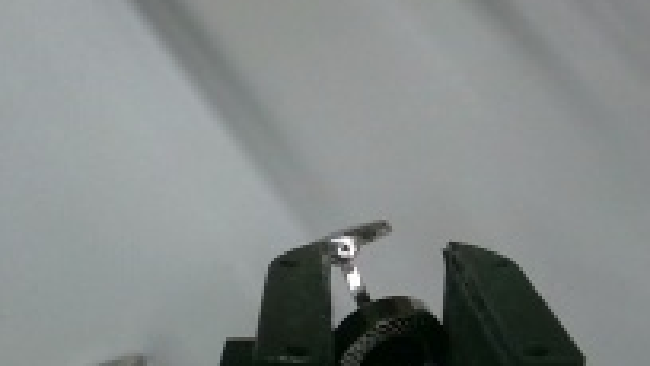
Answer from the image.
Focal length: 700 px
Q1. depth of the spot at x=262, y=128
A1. 6.4 in

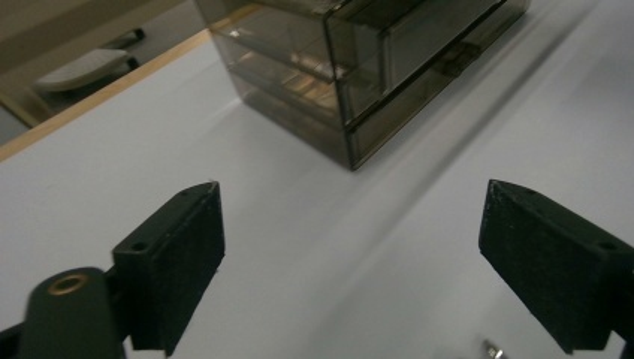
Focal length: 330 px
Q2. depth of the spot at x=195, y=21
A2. 73.4 in

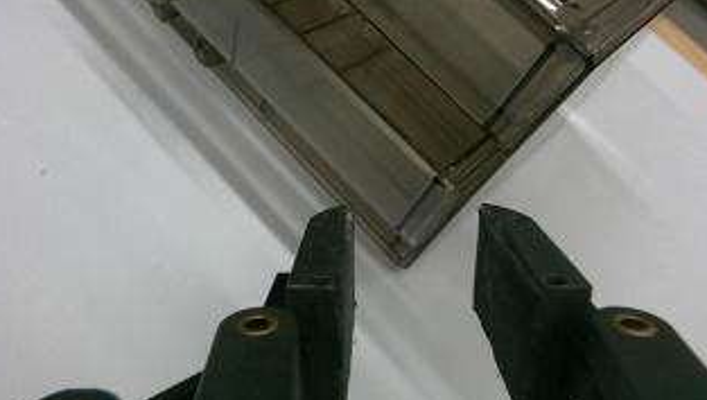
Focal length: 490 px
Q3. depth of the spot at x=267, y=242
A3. 6.6 in

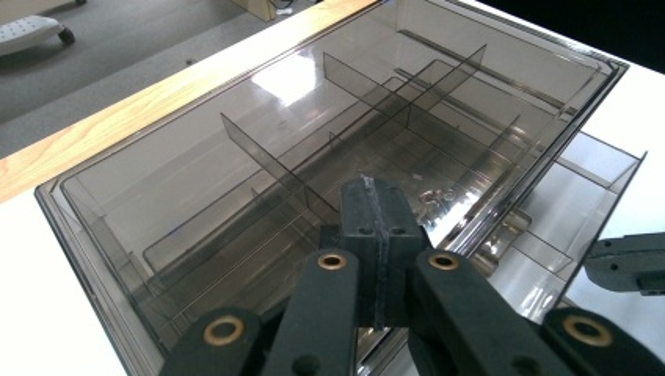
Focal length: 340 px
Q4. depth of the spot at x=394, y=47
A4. 9.7 in

